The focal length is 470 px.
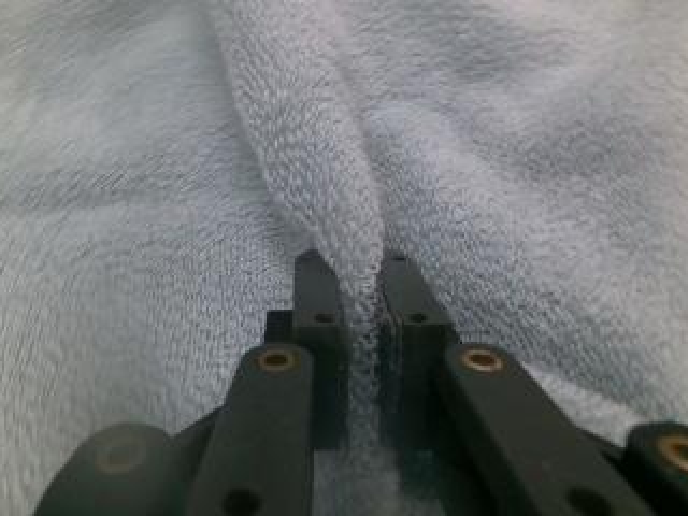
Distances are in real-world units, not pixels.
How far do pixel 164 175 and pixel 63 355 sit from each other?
0.060 meters

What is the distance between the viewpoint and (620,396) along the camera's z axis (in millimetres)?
92

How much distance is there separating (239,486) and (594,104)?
0.427 feet

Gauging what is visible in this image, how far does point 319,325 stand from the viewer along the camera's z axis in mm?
79

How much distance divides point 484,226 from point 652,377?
0.042 m

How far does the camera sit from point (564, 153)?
12.4 cm

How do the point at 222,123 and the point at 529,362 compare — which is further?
the point at 222,123

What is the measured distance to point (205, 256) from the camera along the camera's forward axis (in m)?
0.119

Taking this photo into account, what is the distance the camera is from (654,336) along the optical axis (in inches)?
3.72

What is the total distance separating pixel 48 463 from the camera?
0.308 ft

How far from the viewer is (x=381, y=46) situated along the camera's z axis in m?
0.154

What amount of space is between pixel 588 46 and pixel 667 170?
0.182 ft

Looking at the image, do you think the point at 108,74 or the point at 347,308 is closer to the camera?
the point at 347,308

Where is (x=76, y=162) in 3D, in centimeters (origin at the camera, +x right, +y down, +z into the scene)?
(-8.9, -3.2, 14.8)

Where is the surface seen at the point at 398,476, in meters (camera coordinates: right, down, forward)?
(0.010, 0.040, 0.087)

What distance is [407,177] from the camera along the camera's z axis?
123mm

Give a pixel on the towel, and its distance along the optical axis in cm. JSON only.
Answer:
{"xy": [327, 162], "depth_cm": 10.9}
